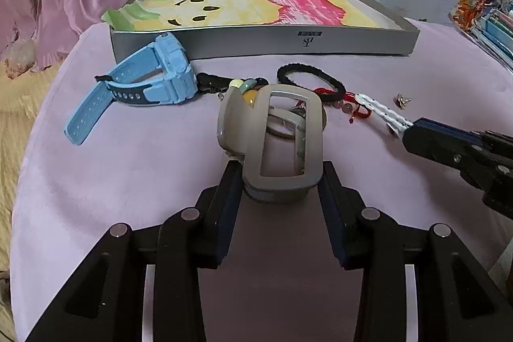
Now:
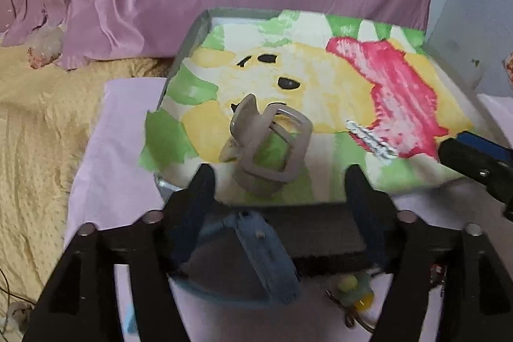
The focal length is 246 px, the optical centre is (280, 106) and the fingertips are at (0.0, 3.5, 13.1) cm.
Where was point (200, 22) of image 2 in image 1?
out of view
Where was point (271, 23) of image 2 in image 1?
out of view
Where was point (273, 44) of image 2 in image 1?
out of view
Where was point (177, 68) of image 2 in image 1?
[131, 2]
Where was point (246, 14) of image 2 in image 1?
out of view
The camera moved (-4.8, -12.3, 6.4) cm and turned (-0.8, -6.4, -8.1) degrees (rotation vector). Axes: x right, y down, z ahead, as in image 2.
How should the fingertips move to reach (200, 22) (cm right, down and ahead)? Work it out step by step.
Match in image 1: out of view, so can't triangulate
Estimated depth: about 26.8 cm
Right of the camera: about -9.4 cm
Down from the camera: about -9.9 cm
From the fingertips = (right, down, depth) - fingertips = (-9.4, -9.9, 26.8) - (0.0, 3.5, 13.1) = (-9.4, -13.4, 13.7) cm
Between the fingers? no
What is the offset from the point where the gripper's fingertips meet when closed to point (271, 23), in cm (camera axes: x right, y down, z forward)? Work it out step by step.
Match in image 1: out of view, so can't triangulate
Estimated depth: about 30.6 cm
Right of the camera: about -1.1 cm
Down from the camera: about -10.8 cm
From the fingertips = (right, down, depth) - fingertips = (-1.1, -10.8, 30.6) - (0.0, 3.5, 13.1) = (-1.1, -14.3, 17.5) cm
Between the fingers? no
